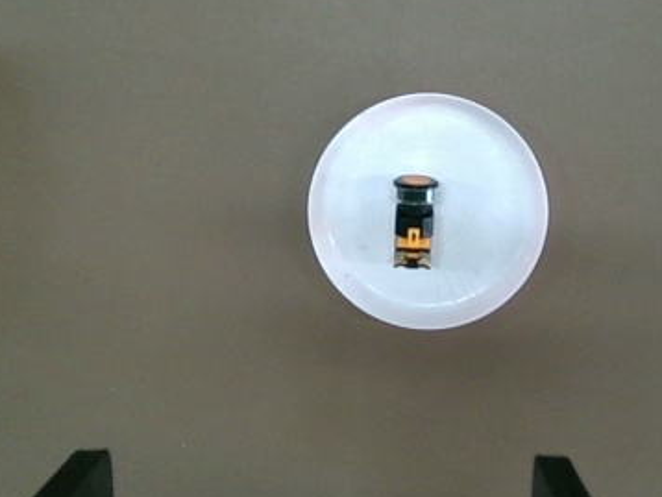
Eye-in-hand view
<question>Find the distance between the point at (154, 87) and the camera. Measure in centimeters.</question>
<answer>Roughly 57.7 centimeters from the viewpoint.</answer>
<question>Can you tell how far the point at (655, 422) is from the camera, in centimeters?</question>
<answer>57.0 centimeters.</answer>
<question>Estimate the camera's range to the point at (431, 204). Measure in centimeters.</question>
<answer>It's about 53.0 centimeters away.</answer>
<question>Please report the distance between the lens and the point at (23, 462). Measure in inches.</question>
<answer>Approximately 26.2 inches.</answer>
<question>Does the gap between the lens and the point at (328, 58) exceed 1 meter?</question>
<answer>nope</answer>
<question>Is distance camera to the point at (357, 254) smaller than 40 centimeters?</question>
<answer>nope</answer>
